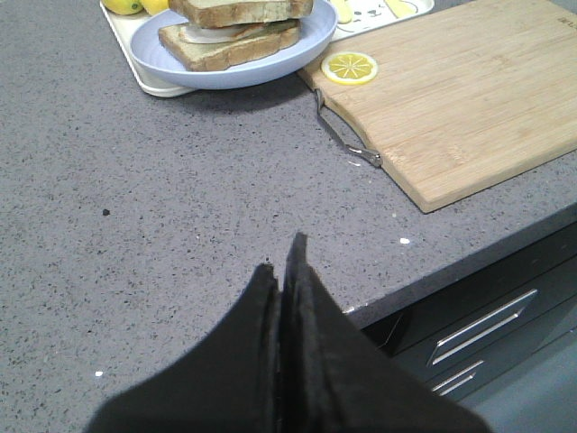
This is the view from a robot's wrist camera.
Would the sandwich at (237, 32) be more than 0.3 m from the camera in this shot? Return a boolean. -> True
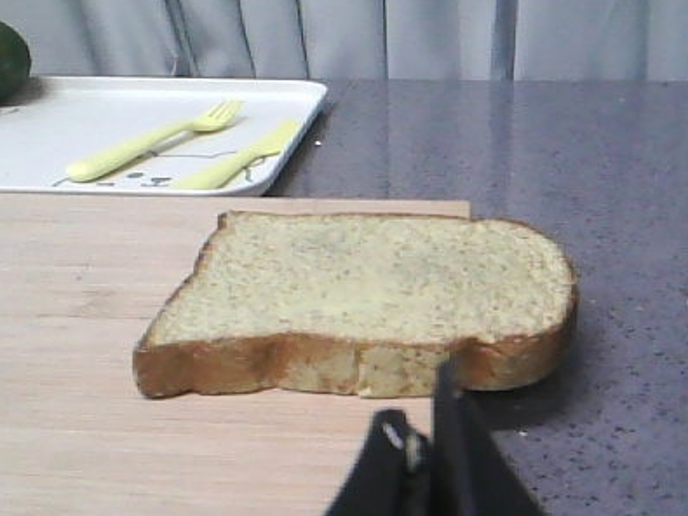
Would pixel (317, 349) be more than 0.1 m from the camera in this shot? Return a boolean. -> True
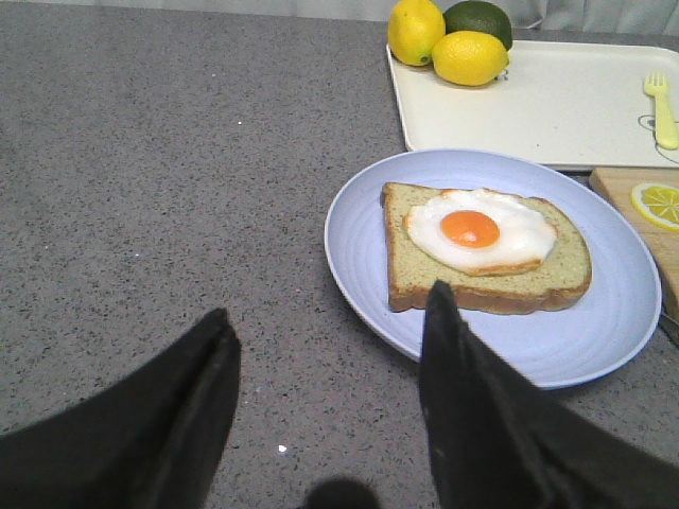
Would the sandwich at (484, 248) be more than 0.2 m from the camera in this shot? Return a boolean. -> True
